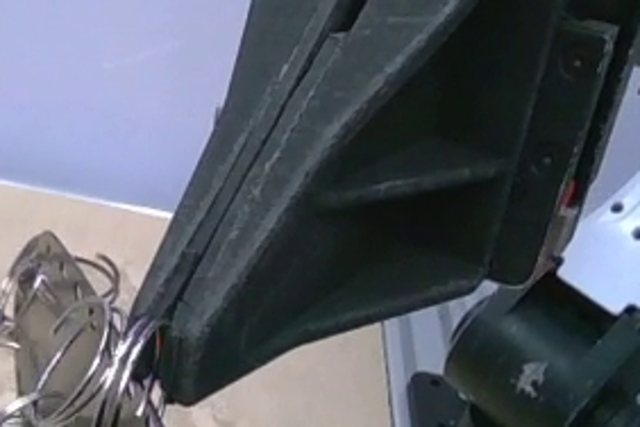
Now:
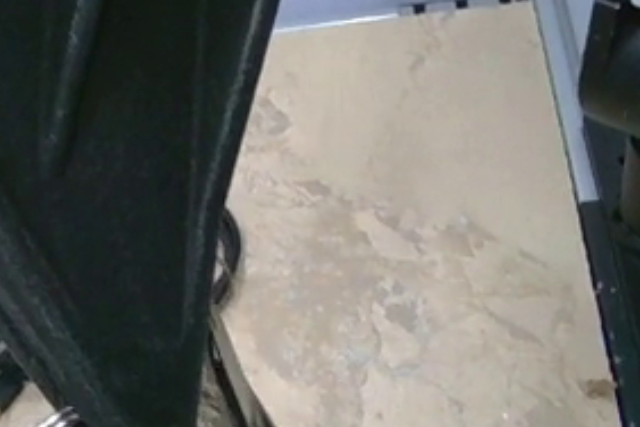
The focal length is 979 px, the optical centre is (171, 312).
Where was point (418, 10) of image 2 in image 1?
hidden
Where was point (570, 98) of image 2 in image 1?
[398, 357]
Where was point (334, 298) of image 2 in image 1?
out of view
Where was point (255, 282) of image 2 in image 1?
out of view
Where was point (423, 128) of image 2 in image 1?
hidden
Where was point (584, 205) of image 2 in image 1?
out of view
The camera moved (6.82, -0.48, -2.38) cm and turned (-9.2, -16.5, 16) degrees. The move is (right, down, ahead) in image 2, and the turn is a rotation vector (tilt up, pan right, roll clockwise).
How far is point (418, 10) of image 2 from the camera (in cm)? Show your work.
Match in image 1: hidden, so can't triangulate
Depth by eye ~ 72.1 cm
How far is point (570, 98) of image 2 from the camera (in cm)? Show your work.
Match in image 1: (398, 357)
Lens distortion: small
Without the rotation = (398, 357) rotated by (9.2, 16.5, -16) degrees = (708, 80)
Shift in x = 708 - 570 = 138 px
Pixels from centre = 708 - 171 = 537 px
Depth = (focal length * move right - pixels from centre * move ahead) / shift = (979 * 6.82 - 537 * (-2.38)) / 138 = (6676.78 - (-1278.06)) / 138 = 7954.84 / 138 = 57.6 cm
